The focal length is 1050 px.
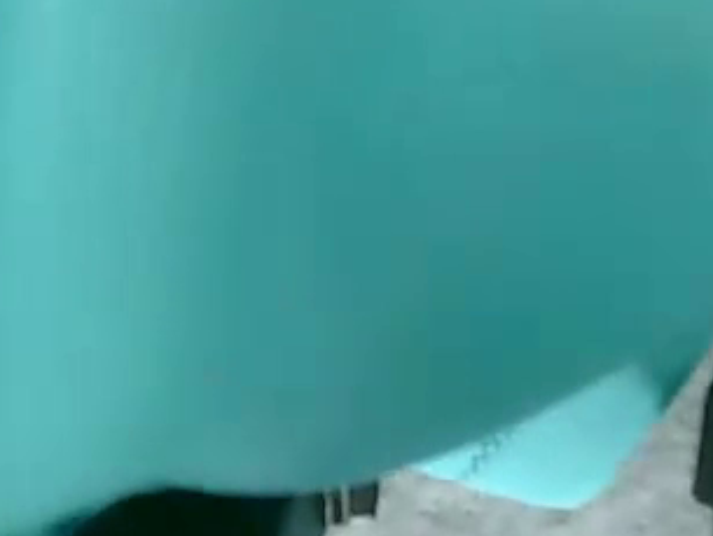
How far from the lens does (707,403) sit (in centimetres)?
11.9

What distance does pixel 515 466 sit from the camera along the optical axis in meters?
0.122

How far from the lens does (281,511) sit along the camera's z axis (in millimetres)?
106

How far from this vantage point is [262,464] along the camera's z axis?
0.374 ft

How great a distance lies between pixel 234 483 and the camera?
0.377ft

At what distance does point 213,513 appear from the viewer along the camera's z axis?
0.105 metres

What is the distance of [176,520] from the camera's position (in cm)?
10.3
